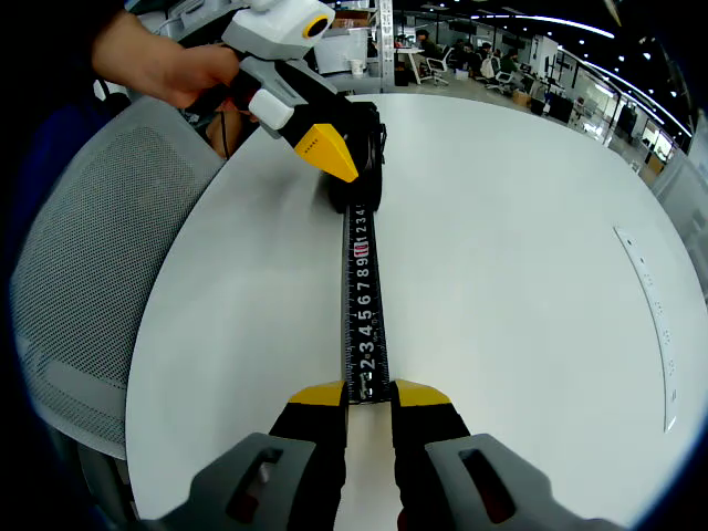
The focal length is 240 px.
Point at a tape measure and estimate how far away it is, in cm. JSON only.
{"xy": [362, 312], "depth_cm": 13.8}
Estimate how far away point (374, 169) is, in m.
0.169
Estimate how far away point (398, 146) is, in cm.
27.3
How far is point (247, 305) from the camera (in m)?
0.162
